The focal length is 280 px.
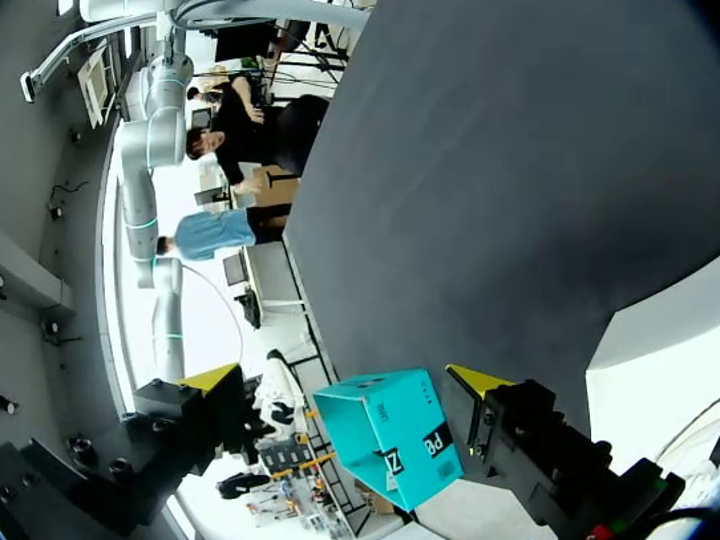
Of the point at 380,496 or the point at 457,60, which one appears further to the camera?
the point at 380,496

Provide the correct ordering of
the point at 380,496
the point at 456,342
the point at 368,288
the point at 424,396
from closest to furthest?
the point at 456,342 < the point at 424,396 < the point at 368,288 < the point at 380,496

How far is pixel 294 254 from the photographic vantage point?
1176mm

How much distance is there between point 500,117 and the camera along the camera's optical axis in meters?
0.294

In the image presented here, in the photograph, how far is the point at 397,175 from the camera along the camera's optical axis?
500 millimetres

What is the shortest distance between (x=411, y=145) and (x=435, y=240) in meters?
0.172

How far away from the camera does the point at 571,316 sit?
10.60 inches

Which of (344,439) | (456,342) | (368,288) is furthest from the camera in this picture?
(344,439)

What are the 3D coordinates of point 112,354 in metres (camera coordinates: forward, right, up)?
(2.034, -2.647, -0.948)

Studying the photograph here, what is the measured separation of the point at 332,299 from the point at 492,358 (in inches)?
23.18

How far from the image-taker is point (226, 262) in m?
3.074

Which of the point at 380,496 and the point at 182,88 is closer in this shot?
the point at 182,88

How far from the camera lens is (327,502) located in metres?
2.289

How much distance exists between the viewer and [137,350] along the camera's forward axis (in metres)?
2.407

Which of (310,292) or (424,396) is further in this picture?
(310,292)

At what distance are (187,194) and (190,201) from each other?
0.439ft

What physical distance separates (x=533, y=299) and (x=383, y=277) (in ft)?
1.157

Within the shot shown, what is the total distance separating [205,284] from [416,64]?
3.317 m

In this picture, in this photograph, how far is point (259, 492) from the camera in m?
2.404

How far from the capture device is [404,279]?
0.555m

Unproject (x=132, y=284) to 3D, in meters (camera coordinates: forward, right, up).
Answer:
(2.632, -2.809, -0.201)

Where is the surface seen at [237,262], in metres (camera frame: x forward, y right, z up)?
(3.105, -1.454, 0.090)

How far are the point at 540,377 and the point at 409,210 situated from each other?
35.8cm
